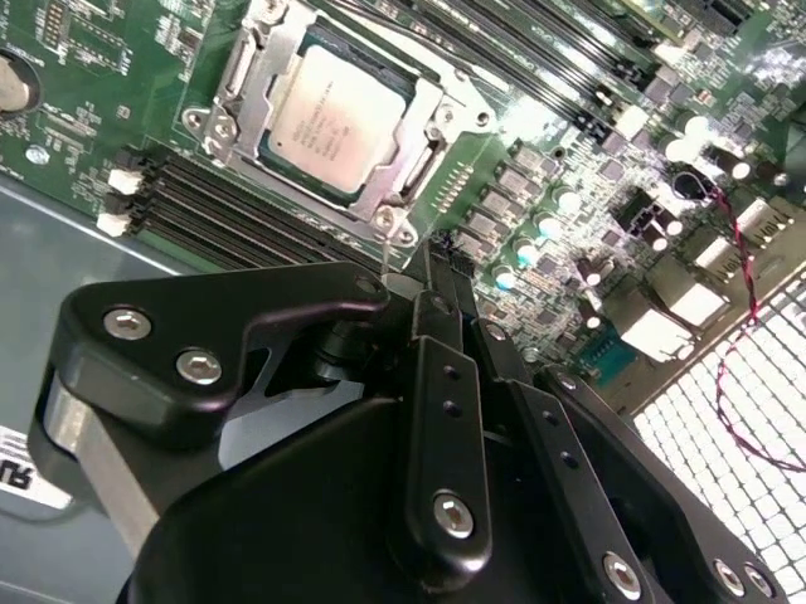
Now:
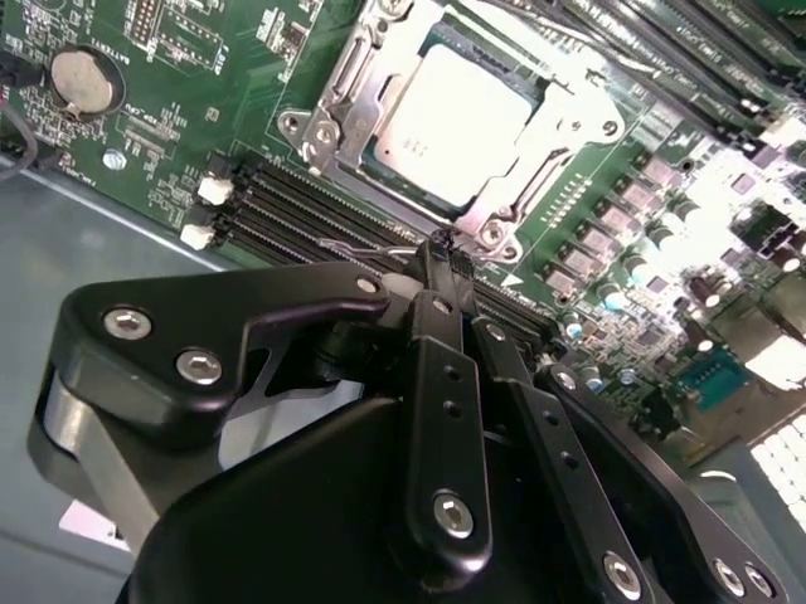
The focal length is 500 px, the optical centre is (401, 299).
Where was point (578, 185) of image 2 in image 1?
[462, 173]
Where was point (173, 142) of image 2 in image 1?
[90, 138]
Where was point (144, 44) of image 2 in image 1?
[55, 48]
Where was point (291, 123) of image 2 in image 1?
[195, 120]
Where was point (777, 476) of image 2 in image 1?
[651, 440]
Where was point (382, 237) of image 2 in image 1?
[287, 224]
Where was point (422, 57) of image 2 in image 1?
[302, 56]
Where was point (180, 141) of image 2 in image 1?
[97, 137]
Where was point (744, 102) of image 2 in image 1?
[599, 94]
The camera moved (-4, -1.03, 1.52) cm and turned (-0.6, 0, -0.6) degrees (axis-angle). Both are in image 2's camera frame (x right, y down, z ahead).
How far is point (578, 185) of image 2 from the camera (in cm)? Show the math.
In image 1: (462, 173)
Lens distortion: small
Without the rotation = (462, 173) rotated by (0.6, 0, 0.6) degrees = (464, 168)
Disparity in x = 464 - 578 = -114 px
Pixels from centre = 464 - 401 = 63 px
Depth = (focal length * move right - pixels from centre * move ahead) / disparity = (500 * (-4) - 63 * 1.52) / (-114) = (-2000 - 95.76) / (-114) = -2095.76 / (-114) = 18.4 cm
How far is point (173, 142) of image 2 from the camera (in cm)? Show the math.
In image 1: (90, 138)
Lens distortion: small
Without the rotation = (90, 138) rotated by (0.6, 0, 0.6) degrees = (91, 129)
Disparity in x = 91 - 173 = -82 px
Pixels from centre = 91 - 401 = -310 px
Depth = (focal length * move right - pixels from centre * move ahead) / disparity = (500 * (-4) - (-310) * 1.52) / (-82) = (-2000 - (-471.2)) / (-82) = -1528.8 / (-82) = 18.6 cm
